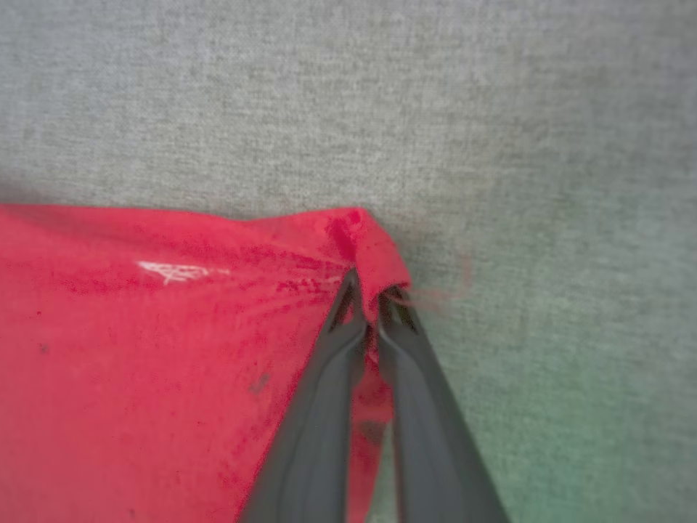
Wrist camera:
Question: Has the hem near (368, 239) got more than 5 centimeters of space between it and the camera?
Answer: yep

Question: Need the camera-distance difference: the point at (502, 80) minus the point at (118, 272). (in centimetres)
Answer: -2.6 centimeters

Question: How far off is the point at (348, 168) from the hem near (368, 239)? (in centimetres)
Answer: 1.9 centimeters

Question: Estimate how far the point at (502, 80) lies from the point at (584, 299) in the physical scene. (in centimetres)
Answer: 5.5 centimeters

